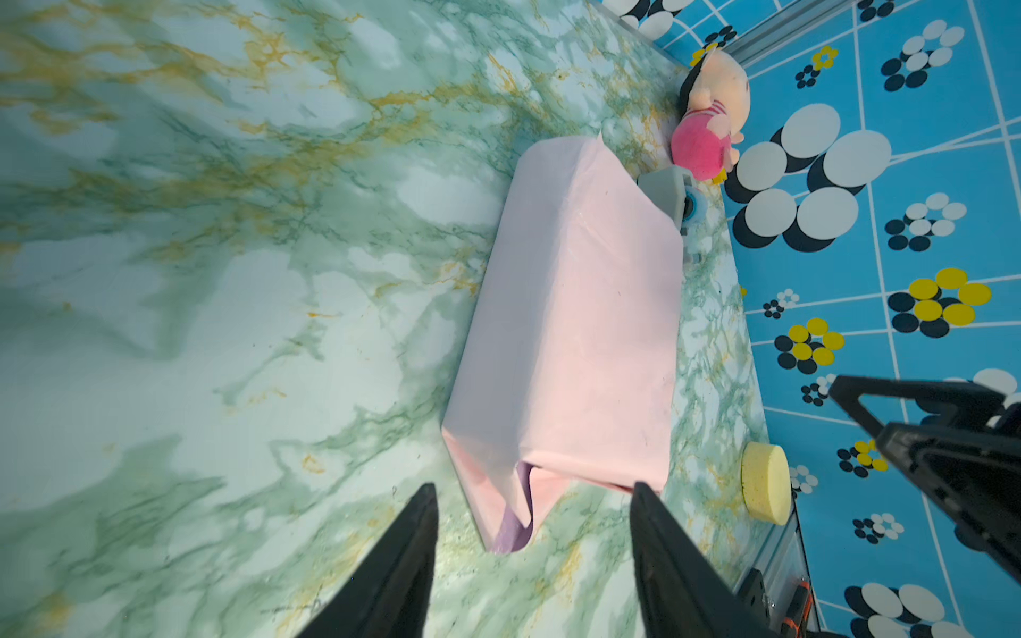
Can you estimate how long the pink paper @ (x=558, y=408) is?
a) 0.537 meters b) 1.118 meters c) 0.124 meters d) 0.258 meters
d

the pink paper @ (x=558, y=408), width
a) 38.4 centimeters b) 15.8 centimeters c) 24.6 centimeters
b

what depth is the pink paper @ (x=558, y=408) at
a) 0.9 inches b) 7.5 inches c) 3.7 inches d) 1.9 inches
b

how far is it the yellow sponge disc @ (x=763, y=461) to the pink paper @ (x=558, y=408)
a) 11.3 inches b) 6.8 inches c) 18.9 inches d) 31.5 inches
c

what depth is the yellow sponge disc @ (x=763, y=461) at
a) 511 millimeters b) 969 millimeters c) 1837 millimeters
a

